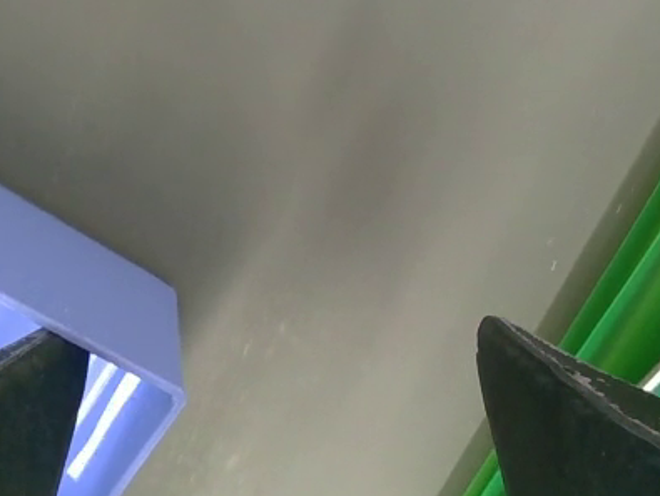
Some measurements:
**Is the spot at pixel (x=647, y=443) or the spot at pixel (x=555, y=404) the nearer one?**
spot at pixel (x=647, y=443)

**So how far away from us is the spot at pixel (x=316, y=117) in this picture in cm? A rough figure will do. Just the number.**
20

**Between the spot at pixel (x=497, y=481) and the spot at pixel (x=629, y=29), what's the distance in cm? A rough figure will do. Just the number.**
16

